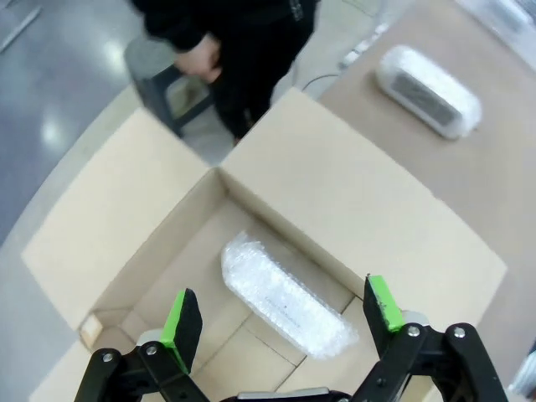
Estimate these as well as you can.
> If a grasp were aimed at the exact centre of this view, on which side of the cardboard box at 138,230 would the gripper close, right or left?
right
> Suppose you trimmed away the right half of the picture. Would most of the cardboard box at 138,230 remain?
yes
